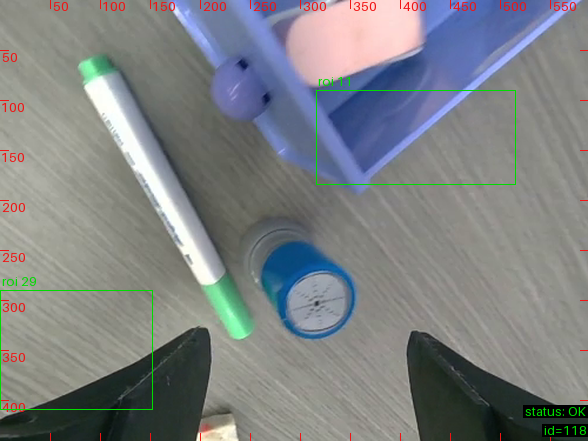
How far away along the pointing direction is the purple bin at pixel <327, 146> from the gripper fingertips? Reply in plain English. In the gripper's forward direction, the gap from the tips to the purple bin at pixel <327, 146> measures 2.5 cm.
